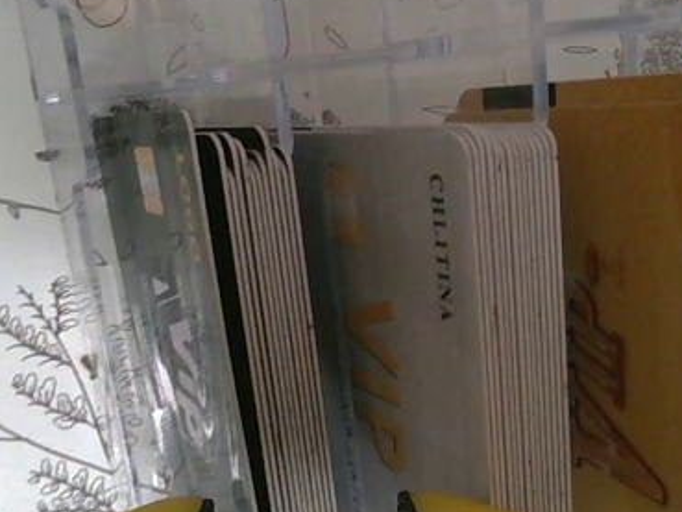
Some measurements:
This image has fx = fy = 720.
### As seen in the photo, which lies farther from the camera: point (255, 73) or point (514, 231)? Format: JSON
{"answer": "point (255, 73)"}

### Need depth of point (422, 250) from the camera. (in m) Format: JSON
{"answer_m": 0.090}

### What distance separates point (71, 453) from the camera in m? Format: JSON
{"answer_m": 0.146}

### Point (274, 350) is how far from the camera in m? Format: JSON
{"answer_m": 0.098}

